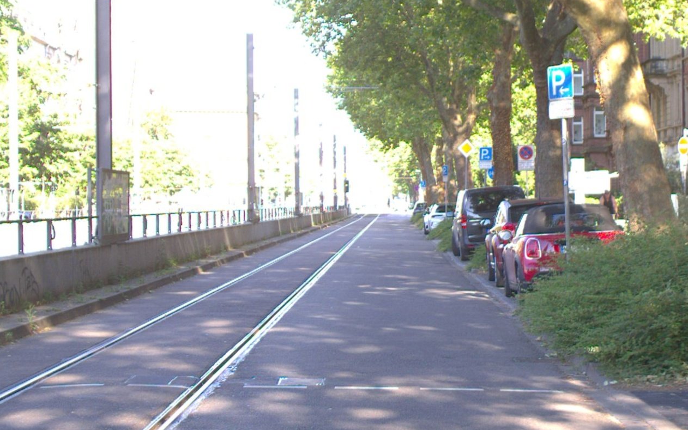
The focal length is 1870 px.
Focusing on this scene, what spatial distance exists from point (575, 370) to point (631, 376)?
1296 mm

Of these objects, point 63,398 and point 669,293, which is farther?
point 669,293

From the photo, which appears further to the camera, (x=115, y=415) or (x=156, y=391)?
(x=156, y=391)

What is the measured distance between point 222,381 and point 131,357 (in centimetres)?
237

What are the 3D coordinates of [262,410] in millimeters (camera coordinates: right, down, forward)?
(-551, 1310, 12596)

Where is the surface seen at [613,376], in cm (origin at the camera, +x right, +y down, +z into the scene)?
(222, 132, 1533)

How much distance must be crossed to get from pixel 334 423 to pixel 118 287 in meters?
17.7

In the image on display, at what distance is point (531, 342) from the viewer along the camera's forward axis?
19876 mm

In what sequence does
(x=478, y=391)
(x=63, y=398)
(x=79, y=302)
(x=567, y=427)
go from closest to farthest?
(x=567, y=427), (x=63, y=398), (x=478, y=391), (x=79, y=302)

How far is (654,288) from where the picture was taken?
16300 mm

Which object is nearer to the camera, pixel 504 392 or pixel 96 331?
pixel 504 392

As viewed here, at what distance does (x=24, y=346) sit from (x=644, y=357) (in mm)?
6406

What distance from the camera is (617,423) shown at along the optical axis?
39.7 ft

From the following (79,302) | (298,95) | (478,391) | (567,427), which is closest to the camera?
(567,427)

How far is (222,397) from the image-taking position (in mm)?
13448

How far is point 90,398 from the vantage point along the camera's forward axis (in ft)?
43.2

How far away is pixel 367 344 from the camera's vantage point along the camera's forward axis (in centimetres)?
1925

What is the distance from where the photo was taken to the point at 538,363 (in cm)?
1720

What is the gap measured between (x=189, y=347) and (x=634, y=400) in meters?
5.80

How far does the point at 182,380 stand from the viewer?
1476cm

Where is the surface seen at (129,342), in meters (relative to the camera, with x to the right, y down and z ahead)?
(-2.21, 1.30, 19.29)

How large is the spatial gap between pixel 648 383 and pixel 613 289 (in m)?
2.60

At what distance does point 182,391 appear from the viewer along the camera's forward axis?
13.9 m
